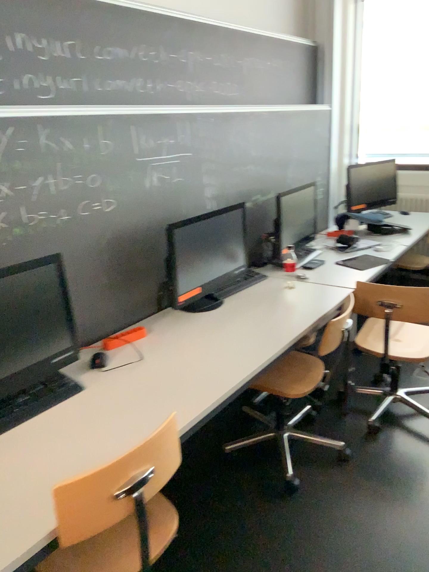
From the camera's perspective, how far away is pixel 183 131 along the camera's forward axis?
2.31 m

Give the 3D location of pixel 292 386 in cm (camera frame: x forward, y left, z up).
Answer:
(217, -36, -49)

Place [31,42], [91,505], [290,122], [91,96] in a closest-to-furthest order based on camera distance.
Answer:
[91,505], [31,42], [91,96], [290,122]

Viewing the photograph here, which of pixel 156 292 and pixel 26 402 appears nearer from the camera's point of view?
pixel 26 402

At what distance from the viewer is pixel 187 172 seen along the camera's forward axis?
237cm

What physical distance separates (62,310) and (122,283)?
1.72 feet

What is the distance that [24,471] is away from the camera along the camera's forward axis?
1.24m

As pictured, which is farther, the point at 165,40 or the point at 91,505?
the point at 165,40

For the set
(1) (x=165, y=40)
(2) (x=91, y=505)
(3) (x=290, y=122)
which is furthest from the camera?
(3) (x=290, y=122)

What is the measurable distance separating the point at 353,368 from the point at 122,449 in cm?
172

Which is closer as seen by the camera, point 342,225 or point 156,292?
point 156,292

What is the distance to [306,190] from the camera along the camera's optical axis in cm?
299

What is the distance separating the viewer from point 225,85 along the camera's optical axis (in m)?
2.70

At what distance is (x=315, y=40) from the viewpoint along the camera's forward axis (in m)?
3.50

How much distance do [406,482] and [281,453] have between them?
22.6 inches

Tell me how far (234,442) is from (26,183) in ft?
5.16

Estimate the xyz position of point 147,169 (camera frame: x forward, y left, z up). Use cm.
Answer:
(214, 30, 50)

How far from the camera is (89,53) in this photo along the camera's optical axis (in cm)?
193

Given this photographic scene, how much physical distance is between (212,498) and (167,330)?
2.49 feet

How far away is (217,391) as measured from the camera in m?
1.58

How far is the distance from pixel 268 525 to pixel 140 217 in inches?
55.7

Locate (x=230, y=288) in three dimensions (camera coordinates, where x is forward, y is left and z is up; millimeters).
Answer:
(2525, -88, -45)

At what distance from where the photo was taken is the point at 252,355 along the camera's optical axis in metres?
1.83
